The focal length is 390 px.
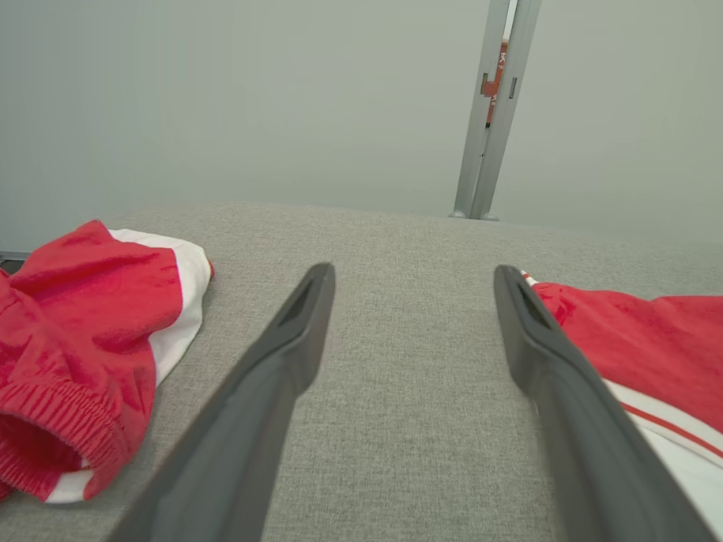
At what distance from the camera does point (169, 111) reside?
0.692 m

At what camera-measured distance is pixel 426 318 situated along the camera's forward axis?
28.4cm

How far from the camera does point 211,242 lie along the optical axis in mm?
371

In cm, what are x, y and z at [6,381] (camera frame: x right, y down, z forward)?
(-15.7, 4.9, 18.2)

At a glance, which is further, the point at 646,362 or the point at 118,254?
the point at 118,254

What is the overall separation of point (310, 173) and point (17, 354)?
0.600m

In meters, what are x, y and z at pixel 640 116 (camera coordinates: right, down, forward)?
(0.514, -0.285, 0.643)

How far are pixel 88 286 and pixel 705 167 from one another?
0.981 metres

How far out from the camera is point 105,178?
767mm

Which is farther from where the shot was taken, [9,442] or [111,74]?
[111,74]

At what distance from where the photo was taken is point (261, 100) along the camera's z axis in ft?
2.212

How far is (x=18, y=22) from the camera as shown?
62.5cm

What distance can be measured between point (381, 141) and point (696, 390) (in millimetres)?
606

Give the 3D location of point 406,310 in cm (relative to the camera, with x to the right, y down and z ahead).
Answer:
(3.5, 3.0, 29.1)

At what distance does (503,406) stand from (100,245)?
282mm

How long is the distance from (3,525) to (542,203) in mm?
816

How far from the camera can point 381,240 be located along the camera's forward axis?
0.381m

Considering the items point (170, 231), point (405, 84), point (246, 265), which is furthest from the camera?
point (405, 84)

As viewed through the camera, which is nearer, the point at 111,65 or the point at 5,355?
the point at 5,355

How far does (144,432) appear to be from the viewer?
0.200m

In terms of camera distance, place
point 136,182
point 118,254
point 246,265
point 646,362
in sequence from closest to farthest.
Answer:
point 646,362 < point 118,254 < point 246,265 < point 136,182

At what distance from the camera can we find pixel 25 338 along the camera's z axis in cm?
18.8

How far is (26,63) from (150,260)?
2.183 ft
